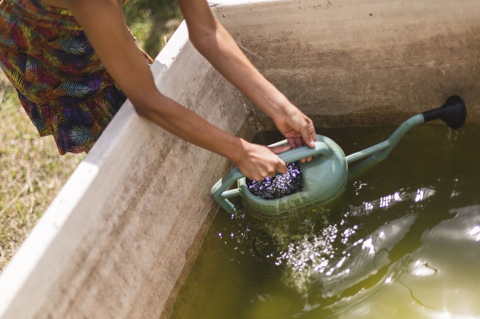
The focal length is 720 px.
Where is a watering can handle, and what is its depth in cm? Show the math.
Position in the image: (238, 175)
Edge pixels: (211, 196), (323, 142)
Span in the image = √((323 − 211)² + (196 − 142)²) = 124 px
True span ≈ 26.3 cm
Depth = focal length × true span / span in the image = 720 × 26.3 / 124 = 152.7 cm
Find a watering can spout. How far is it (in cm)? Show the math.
Position in the image: (385, 147)
Edge pixels: (349, 169), (464, 103)
Span in the image = √((464 − 349)² + (169 − 103)²) = 133 px
True span ≈ 30.1 cm
Depth = focal length × true span / span in the image = 720 × 30.1 / 133 = 162.9 cm
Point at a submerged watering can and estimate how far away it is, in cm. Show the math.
Position in the image: (327, 166)
Edge pixels: (225, 209), (465, 111)
Span in the image = √((465 − 225)² + (209 − 111)²) = 259 px
True span ≈ 56.6 cm
Depth = focal length × true span / span in the image = 720 × 56.6 / 259 = 157.3 cm
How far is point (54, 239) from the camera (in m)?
1.280
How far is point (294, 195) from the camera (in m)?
1.550
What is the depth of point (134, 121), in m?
1.458
